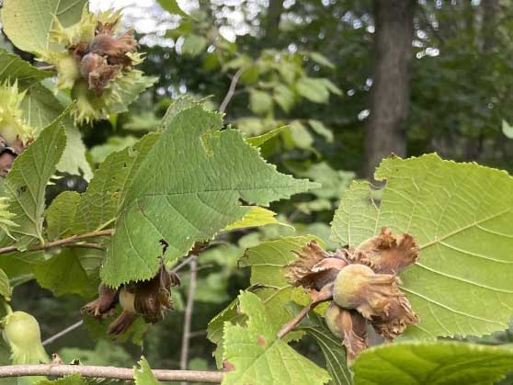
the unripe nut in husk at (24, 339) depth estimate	18.8 inches
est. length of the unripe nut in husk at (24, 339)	1.0 inches
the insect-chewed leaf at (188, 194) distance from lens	15.5 inches
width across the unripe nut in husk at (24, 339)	0.6 inches
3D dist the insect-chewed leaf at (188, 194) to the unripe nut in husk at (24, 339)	5.2 inches
